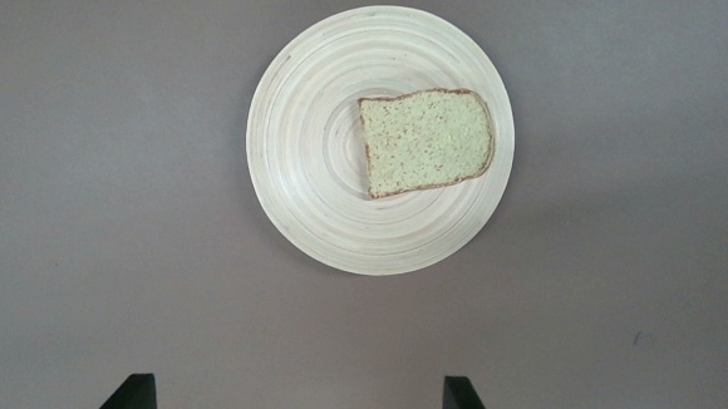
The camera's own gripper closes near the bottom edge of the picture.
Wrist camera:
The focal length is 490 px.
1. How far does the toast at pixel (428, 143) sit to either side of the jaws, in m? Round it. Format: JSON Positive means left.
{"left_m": -0.12}
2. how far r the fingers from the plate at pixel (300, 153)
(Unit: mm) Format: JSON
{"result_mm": 436}
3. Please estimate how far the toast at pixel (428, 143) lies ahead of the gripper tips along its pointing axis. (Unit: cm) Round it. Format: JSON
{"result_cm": 40}
